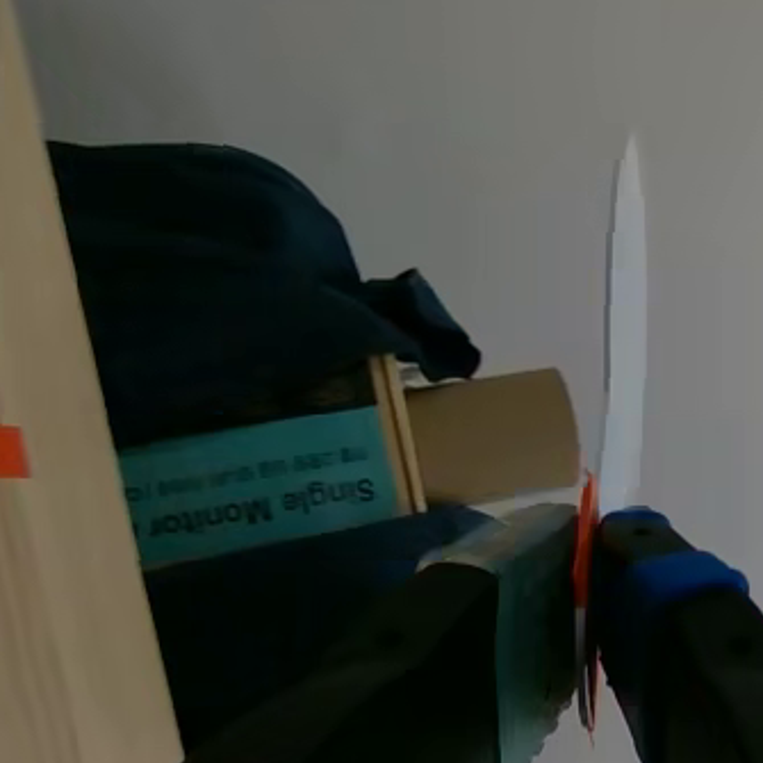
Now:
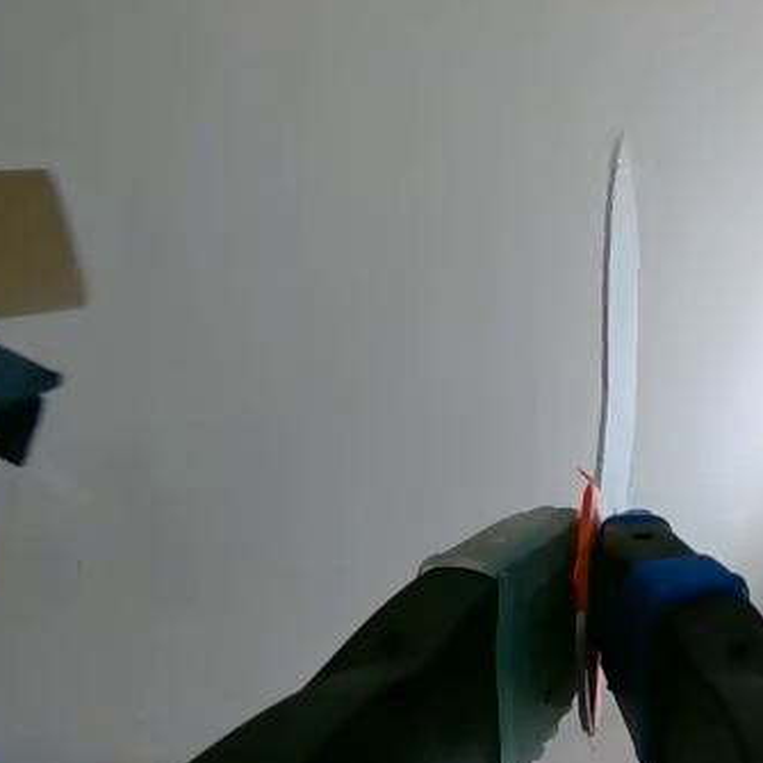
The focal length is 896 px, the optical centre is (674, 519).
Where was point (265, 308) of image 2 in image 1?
[654, 448]
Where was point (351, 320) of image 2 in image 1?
[729, 457]
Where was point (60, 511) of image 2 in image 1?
hidden
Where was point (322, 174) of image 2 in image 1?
[721, 328]
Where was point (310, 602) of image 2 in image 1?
hidden
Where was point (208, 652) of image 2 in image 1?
[559, 752]
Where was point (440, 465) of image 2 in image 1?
out of view
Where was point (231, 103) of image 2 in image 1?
[651, 271]
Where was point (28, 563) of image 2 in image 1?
hidden
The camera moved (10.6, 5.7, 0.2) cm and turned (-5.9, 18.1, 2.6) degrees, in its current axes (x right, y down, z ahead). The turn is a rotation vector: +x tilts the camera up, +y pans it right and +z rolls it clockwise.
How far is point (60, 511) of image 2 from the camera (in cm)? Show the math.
In image 1: hidden, so can't triangulate
Depth by eye ≈ 118.3 cm
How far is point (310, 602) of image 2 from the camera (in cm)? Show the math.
In image 1: hidden, so can't triangulate
Depth by eye ≈ 156.8 cm
